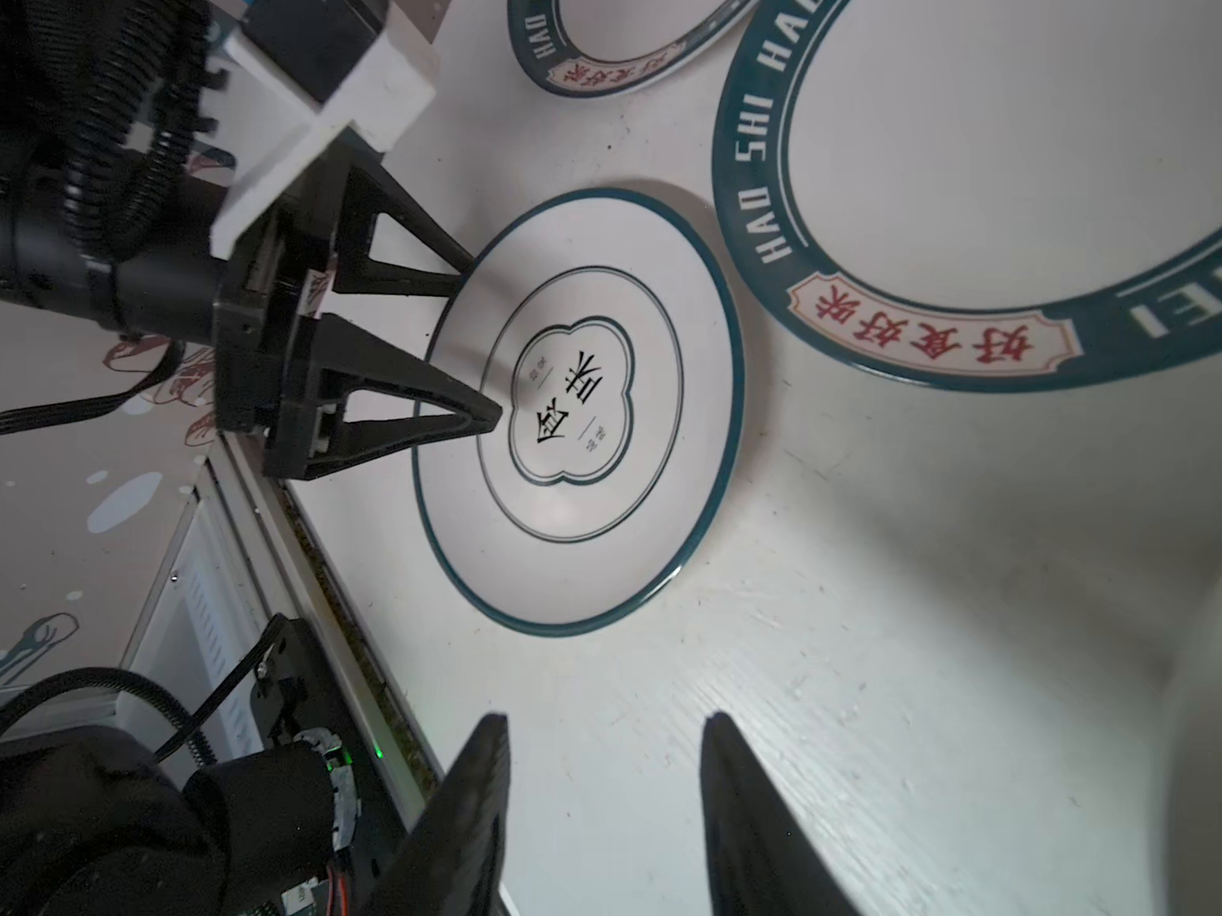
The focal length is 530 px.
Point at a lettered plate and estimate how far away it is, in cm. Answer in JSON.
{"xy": [588, 326], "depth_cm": 24.2}
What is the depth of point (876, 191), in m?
0.180
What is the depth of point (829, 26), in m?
0.193
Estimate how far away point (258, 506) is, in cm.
40.5
